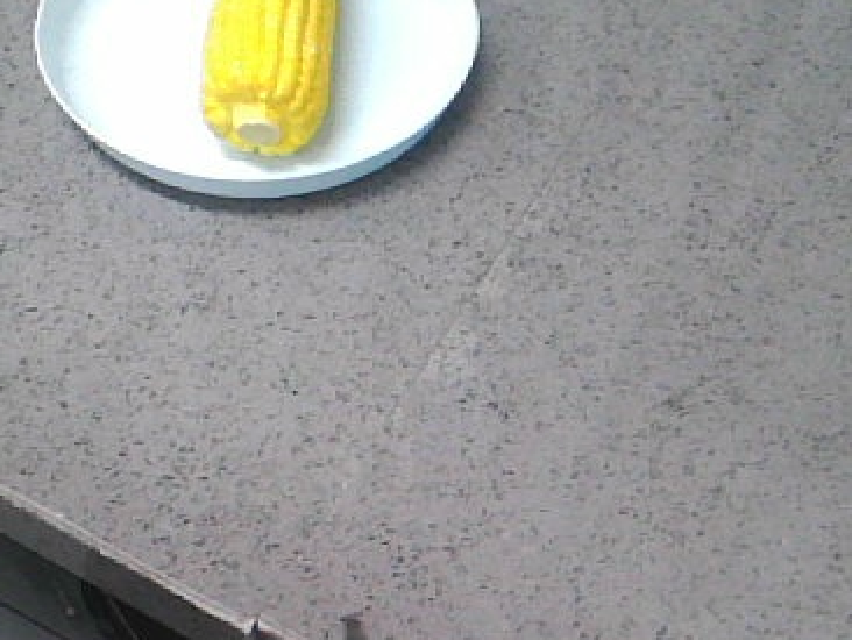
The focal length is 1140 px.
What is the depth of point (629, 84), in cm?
49.1
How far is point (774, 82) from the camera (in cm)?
49.3
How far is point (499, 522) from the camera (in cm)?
37.8
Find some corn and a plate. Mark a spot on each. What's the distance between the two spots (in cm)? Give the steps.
Corn: pixel (271, 24), depth ~ 43.8 cm
Plate: pixel (122, 38), depth ~ 49.7 cm
Offset in the image plane ~ 6.9 cm
Depth offset = 49.7 - 43.8 = 5.9 cm
Straight-line distance = sqrt(offset in the image plane**2 + depth offset**2) = sqrt(6.9**2 + 5.9**2) = 9.1 cm
